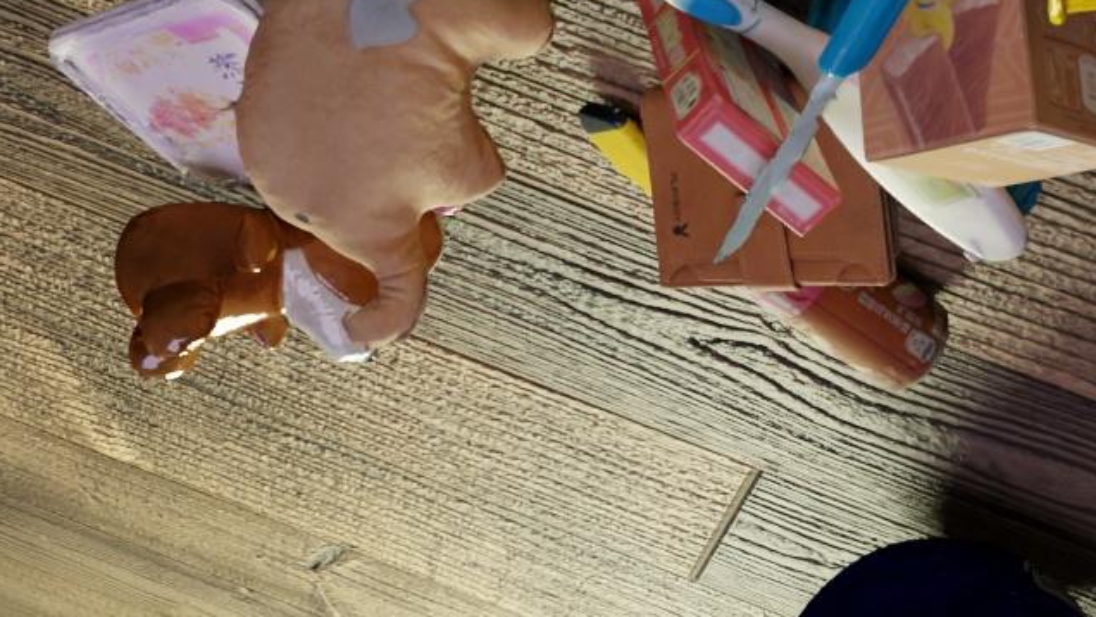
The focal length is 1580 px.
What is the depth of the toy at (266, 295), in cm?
93.5
